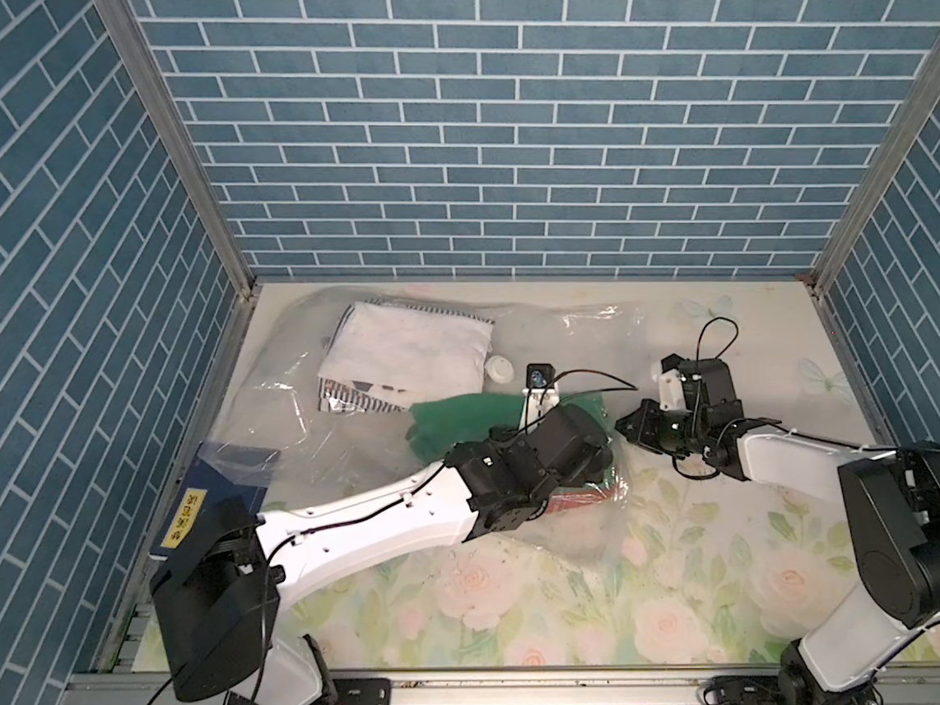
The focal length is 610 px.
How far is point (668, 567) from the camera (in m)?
0.869
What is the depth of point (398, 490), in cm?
51.6
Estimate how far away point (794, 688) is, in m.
0.662
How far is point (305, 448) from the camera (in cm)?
91.7
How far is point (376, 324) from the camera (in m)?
1.049
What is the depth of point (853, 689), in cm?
63.9
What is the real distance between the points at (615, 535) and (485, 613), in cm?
21.3
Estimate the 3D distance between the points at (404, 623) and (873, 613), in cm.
56.5
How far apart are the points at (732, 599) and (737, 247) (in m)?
0.674
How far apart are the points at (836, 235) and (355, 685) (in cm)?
113.0
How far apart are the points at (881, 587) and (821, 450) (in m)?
0.130
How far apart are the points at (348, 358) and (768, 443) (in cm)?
65.2
